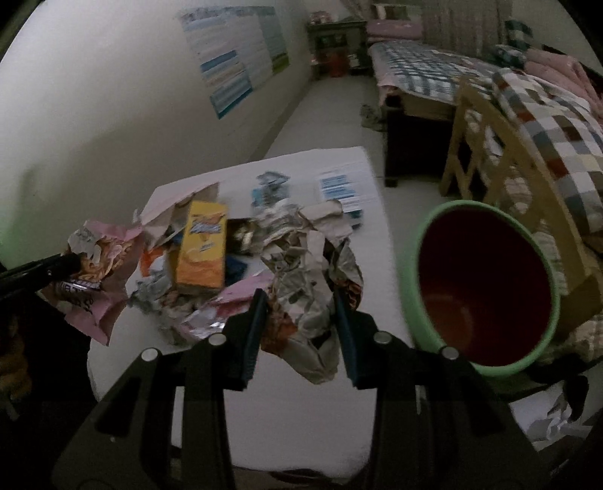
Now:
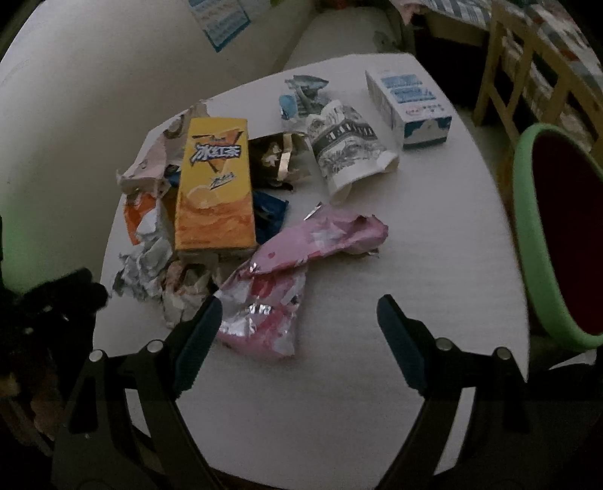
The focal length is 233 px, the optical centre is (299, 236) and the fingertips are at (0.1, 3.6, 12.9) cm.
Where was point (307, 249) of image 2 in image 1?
[250, 292]
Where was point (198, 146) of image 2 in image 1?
[194, 222]
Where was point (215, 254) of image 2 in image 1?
[198, 289]
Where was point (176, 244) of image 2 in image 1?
[176, 280]
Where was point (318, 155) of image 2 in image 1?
[268, 235]
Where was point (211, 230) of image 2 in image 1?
[197, 275]
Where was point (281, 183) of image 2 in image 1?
[244, 252]
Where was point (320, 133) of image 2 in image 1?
[270, 222]
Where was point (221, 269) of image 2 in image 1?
[200, 299]
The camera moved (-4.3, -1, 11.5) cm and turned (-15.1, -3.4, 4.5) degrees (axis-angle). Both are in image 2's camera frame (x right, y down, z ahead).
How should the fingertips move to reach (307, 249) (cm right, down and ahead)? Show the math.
Same point in image 1: (250, 292)
Lens distortion: too large to triangulate
Depth ≈ 15.2 cm
Right of the camera = (x - centre x) × depth / focal length = (307 - 299) × 15.2 / 233 = 0.5 cm
Down from the camera = (y - centre y) × depth / focal length = (249 - 236) × 15.2 / 233 = 0.8 cm
From the fingertips = (right, down, depth) - fingertips = (0.5, 0.8, 15.2) - (0.1, 3.6, 12.9) = (0.4, -2.8, 2.3) cm
Is that point where the fingertips would close? no
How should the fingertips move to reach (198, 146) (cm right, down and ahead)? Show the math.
Same point in image 1: (194, 222)
Lens distortion: too large to triangulate
Depth ≈ 17.0 cm
Right of the camera ≈ -8.4 cm
Down from the camera ≈ -7.5 cm
From the fingertips = (right, down, depth) - fingertips = (-8.4, -7.5, 17.0) - (0.1, 3.6, 12.9) = (-8.5, -11.1, 4.1) cm
Is that point where the fingertips would close? no
